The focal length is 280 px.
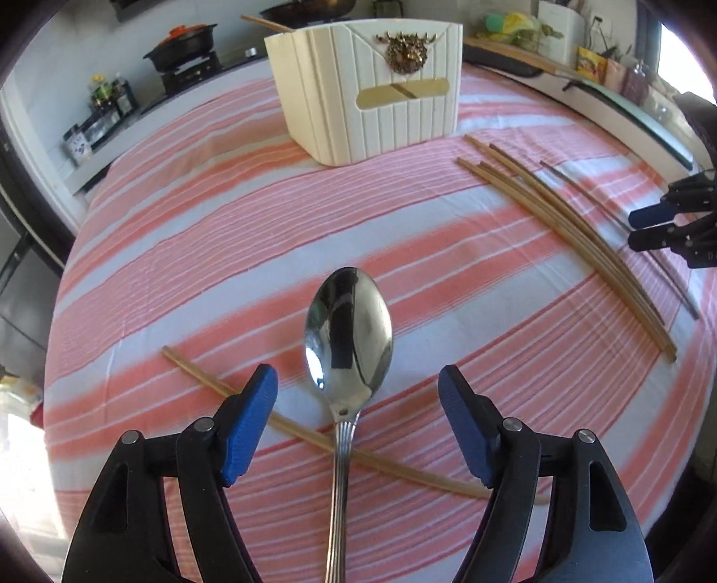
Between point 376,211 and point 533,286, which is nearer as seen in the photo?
point 533,286

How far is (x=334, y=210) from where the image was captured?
18.9cm

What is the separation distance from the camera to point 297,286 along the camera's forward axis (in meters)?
0.159

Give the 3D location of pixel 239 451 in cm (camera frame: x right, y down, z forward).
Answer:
(-3.6, 4.8, 7.0)

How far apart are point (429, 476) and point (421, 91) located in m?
0.270

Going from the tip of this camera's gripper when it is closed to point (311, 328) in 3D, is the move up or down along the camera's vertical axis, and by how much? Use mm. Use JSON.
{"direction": "up", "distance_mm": 21}

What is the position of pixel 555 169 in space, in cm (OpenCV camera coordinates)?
(20.3, -12.9, 20.5)

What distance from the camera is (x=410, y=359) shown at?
0.130 meters

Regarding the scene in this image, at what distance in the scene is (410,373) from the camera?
0.126 m

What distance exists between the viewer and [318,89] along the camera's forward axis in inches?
6.27

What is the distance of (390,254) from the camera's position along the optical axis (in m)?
0.164

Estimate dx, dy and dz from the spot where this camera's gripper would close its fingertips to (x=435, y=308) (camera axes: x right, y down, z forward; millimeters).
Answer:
(42, -29, 12)

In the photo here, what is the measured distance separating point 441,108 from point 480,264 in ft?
0.548

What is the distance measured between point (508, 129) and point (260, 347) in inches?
13.35

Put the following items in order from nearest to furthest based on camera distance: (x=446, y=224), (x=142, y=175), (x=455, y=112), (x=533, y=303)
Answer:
1. (x=533, y=303)
2. (x=446, y=224)
3. (x=455, y=112)
4. (x=142, y=175)

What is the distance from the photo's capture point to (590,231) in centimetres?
15.7

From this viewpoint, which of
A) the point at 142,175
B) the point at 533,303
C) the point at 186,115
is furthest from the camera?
the point at 186,115

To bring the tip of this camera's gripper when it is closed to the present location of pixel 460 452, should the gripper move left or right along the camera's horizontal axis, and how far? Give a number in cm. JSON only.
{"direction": "right", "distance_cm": 4.7}

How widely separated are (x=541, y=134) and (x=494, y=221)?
0.214 meters

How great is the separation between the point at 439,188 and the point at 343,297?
5.13 inches

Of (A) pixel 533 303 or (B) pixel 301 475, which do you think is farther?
(A) pixel 533 303

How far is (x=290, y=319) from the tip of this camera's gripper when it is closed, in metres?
0.045

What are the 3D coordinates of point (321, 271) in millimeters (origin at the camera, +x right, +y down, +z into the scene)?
(-20, -15, 162)

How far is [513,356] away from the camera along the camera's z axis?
4.83 inches

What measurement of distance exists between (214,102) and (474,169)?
560mm

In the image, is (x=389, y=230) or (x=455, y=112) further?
(x=455, y=112)

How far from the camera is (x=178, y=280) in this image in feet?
0.564
